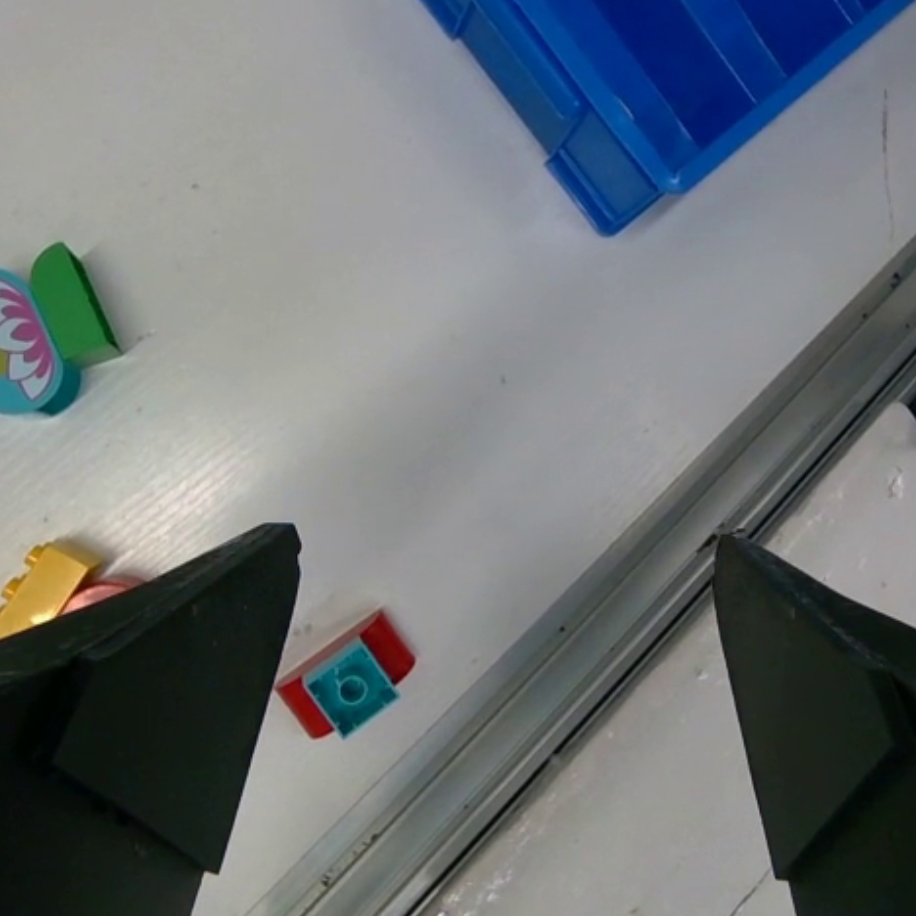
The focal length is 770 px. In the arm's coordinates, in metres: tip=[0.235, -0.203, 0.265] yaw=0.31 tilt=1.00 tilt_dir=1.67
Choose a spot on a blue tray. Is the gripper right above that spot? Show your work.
Blue tray: at (639, 85)
Going straight down, the gripper lands at: (365, 531)
Gap right in the picture ~ 0.144 m
Gap up in the picture ~ 0.254 m
Picture right, in the arm's axes = (cos(yaw), sin(yaw)) = (cos(0.31), sin(0.31)) = (0.952, 0.305)
Picture up, in the arm's axes = (-sin(yaw), cos(yaw)) = (-0.305, 0.952)
Move = gap right * picture right + gap up * picture up = 0.144 * (0.952, 0.305) + 0.254 * (-0.305, 0.952) = (0.060, 0.286) m
Target = tip + move = (0.235, -0.203) + (0.060, 0.286) = (0.295, 0.083) m
Distance to move = sqrt(0.060**2 + 0.286**2) = 0.292 m
Lined up (within 0.02 m)? 0.292 >= 0.02, so no
